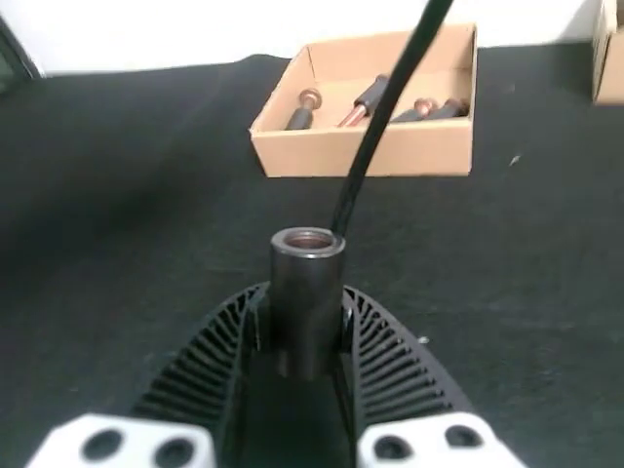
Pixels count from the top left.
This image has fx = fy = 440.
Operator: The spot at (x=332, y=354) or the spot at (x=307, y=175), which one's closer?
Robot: the spot at (x=332, y=354)
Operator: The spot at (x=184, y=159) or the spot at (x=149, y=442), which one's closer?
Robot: the spot at (x=149, y=442)
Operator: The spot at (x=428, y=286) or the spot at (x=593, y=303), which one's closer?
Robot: the spot at (x=593, y=303)
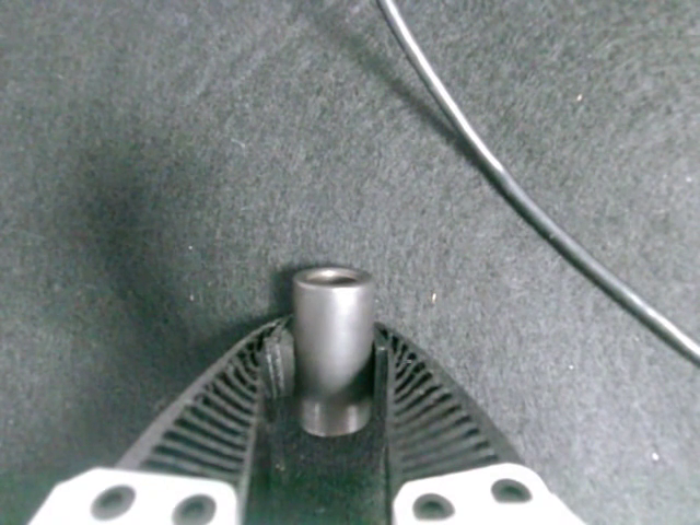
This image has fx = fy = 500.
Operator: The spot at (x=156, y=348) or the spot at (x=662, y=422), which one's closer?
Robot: the spot at (x=662, y=422)
